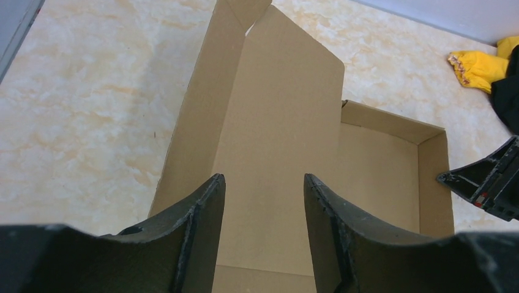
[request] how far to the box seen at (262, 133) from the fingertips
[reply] 152 mm
